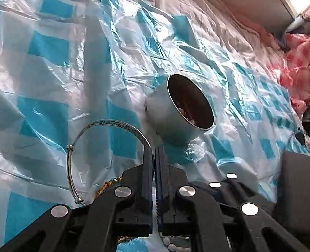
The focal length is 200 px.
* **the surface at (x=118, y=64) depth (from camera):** 28.9 cm
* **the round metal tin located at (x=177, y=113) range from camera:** 25.3 cm
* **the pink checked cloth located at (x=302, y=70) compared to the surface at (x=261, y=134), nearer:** The surface at (x=261, y=134)
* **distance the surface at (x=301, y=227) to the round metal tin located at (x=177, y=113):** 19.6 cm
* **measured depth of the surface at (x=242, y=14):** 112.2 cm
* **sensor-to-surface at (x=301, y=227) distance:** 7.7 cm
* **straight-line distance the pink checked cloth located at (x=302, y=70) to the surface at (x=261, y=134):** 96.1 cm
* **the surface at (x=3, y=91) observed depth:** 14.9 cm
